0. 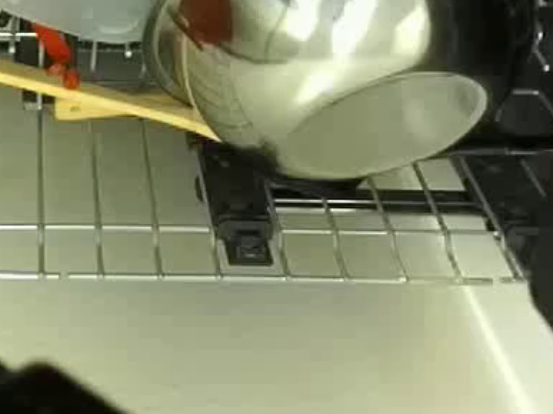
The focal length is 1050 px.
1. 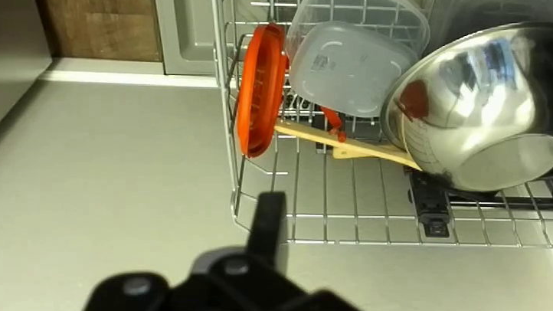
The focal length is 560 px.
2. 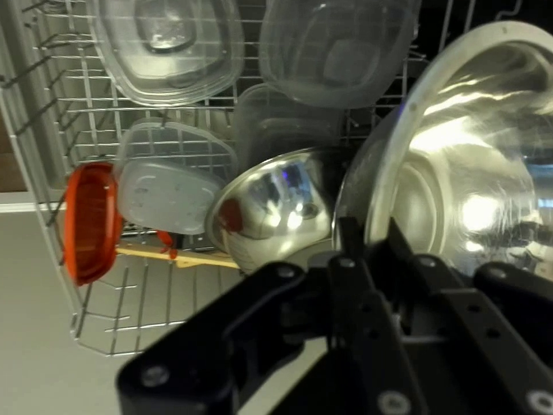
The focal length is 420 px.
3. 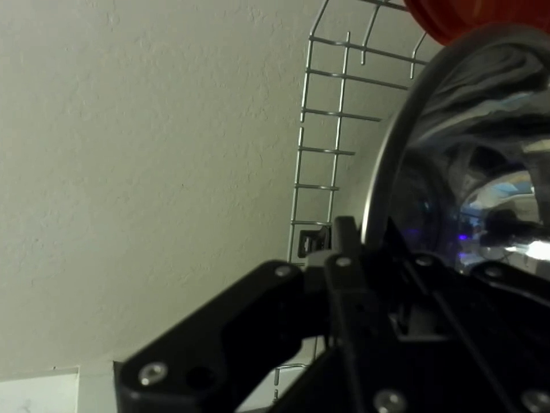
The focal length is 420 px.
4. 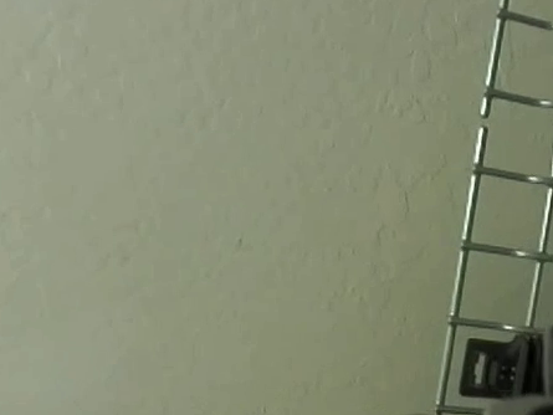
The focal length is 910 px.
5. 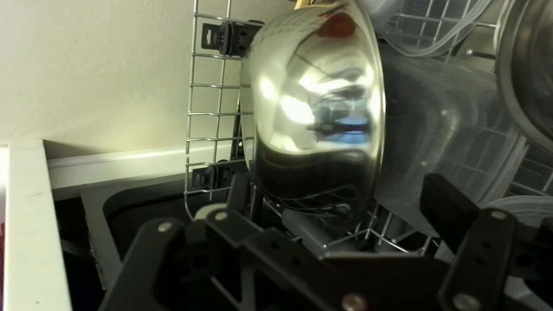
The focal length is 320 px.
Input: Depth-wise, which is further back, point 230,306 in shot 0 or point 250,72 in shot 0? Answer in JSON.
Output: {"value": "point 230,306 in shot 0"}
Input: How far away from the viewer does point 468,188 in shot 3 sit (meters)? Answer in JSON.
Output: {"value_m": 0.228}
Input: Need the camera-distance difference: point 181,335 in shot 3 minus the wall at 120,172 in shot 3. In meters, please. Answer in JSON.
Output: {"value_m": -0.418}
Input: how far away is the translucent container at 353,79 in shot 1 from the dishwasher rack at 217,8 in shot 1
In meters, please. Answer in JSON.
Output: {"value_m": 0.190}
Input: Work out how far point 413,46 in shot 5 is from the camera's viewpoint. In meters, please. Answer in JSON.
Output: {"value_m": 0.288}
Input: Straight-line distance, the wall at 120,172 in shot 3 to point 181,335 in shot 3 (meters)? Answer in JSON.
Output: {"value_m": 0.455}
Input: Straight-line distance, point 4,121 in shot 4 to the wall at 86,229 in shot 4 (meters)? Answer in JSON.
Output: {"value_m": 0.074}
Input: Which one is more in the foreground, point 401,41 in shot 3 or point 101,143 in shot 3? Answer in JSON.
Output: {"value": "point 101,143 in shot 3"}
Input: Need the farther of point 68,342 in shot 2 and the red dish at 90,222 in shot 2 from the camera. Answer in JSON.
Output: {"value": "point 68,342 in shot 2"}
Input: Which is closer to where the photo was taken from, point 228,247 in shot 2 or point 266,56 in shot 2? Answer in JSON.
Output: {"value": "point 266,56 in shot 2"}
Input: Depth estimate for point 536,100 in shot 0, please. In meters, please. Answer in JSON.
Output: {"value_m": 0.875}
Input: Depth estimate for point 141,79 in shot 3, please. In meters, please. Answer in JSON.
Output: {"value_m": 0.507}
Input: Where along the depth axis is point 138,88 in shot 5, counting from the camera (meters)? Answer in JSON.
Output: {"value_m": 0.505}
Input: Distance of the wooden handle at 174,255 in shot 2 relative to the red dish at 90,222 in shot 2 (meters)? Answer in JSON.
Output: {"value_m": 0.136}
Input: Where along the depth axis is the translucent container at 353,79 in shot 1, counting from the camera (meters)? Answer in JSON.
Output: {"value_m": 0.670}
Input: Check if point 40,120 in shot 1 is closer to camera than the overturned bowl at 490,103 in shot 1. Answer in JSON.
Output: {"value": false}
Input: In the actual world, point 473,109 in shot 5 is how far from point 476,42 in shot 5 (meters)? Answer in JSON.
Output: {"value_m": 0.064}
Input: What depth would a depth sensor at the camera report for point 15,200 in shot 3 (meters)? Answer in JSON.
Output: {"value_m": 0.476}
